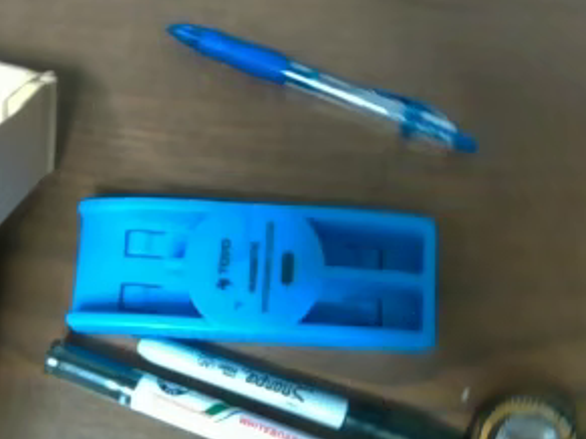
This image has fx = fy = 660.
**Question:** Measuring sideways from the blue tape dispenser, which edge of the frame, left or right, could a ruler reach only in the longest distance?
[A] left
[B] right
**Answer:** B

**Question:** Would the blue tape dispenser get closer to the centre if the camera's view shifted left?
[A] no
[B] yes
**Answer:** B

